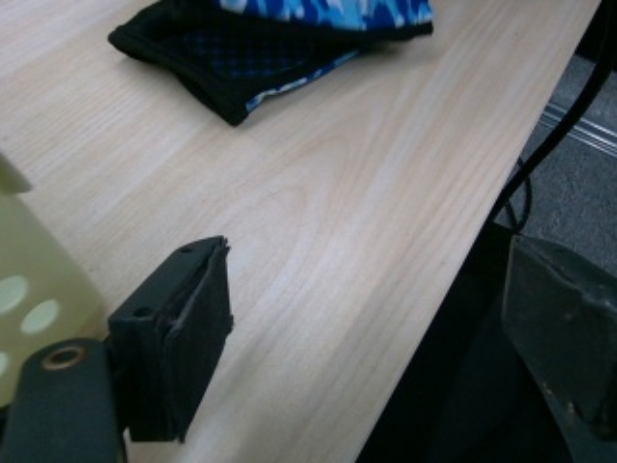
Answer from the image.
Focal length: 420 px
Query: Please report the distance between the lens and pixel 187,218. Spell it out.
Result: Fifteen centimetres.
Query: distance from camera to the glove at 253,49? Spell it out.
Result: Eighteen centimetres.
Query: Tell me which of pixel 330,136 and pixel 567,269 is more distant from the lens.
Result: Pixel 330,136.
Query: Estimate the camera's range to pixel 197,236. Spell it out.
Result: Fourteen centimetres.
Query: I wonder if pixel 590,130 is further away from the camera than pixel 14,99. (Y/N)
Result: Y.
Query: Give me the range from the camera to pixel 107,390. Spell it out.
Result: Six centimetres.
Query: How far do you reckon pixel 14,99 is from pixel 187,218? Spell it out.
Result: Nine centimetres.
